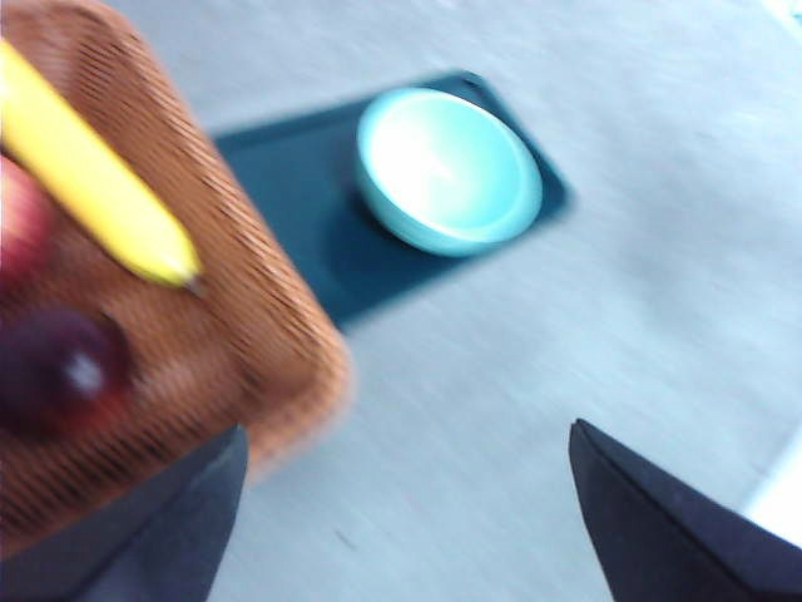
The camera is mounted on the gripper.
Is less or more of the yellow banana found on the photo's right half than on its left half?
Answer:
less
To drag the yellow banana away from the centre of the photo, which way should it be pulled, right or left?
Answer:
left
